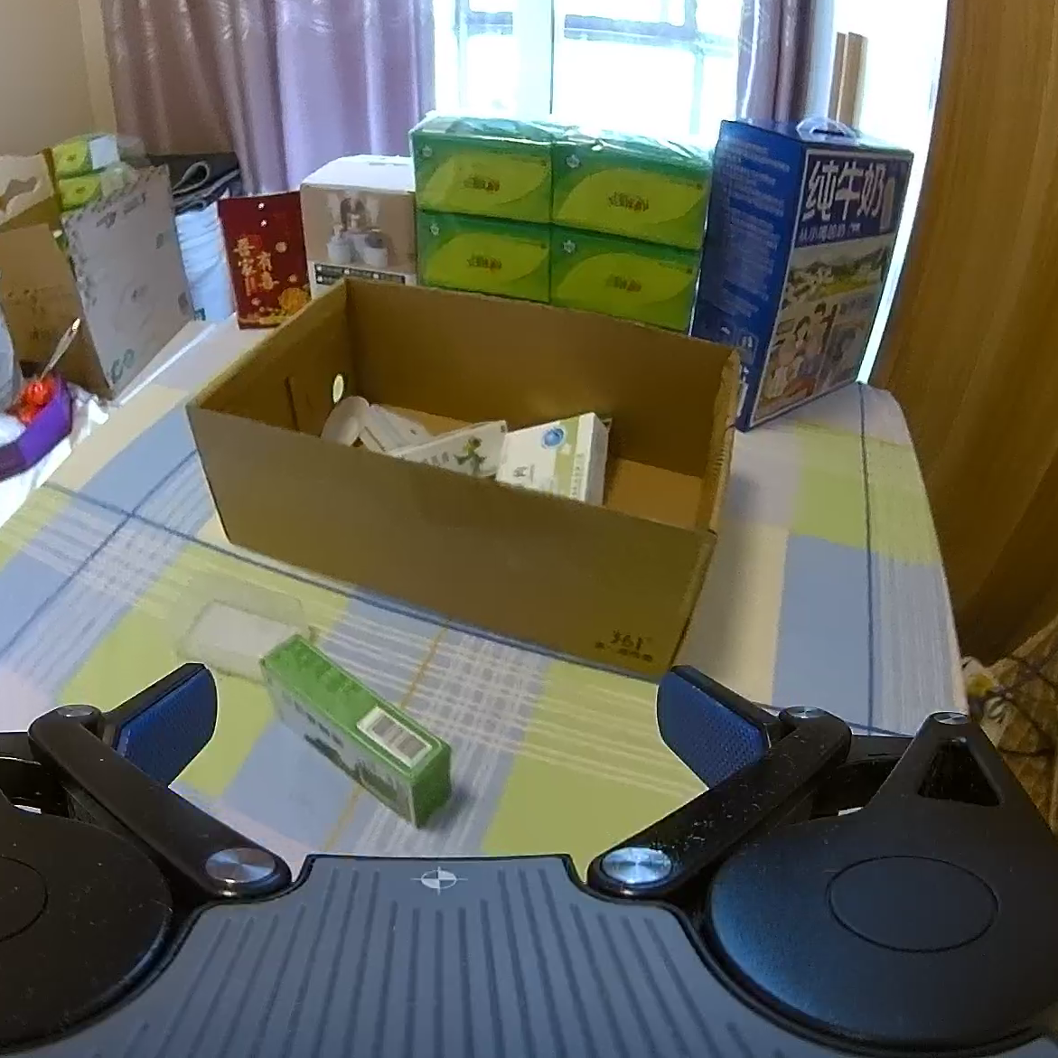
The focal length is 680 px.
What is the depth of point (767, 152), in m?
0.440
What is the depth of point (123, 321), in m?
1.281
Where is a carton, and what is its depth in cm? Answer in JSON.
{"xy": [808, 203], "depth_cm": 44.9}
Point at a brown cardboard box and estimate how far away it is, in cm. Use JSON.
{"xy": [592, 583], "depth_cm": 37.2}
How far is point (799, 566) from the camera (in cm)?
46.8
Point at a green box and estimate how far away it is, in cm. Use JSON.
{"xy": [401, 762], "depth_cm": 31.5}
